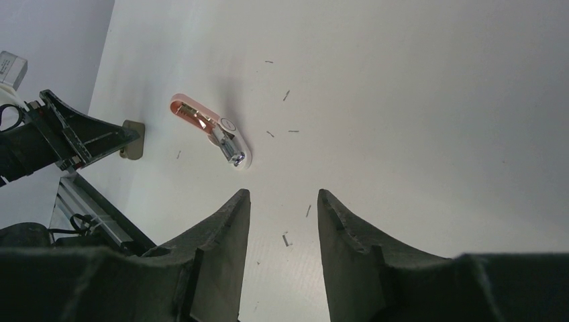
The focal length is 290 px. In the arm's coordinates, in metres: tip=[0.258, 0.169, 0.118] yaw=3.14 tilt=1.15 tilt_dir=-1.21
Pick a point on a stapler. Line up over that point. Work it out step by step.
Stapler: at (211, 131)
Where the gripper would land: (369, 195)
Gap right in the image ≈ -0.179 m
Gap up in the image ≈ 0.078 m
Image right, in the arm's axes = (cos(yaw), sin(yaw)) = (cos(3.14), sin(3.14)) = (-1.000, 0.002)
Image up, in the arm's axes = (-sin(yaw), cos(yaw)) = (-0.002, -1.000)
Move = gap right * image right + gap up * image up = -0.179 * (-1.000, 0.002) + 0.078 * (-0.002, -1.000) = (0.179, -0.078) m
New position = tip + move = (0.258, 0.169) + (0.179, -0.078) = (0.437, 0.091) m
Distance to move = sqrt(0.179^2 + (-0.078)^2) = 0.195 m
Lined up before the move (within 0.02 m)? 0.195 >= 0.02, so no
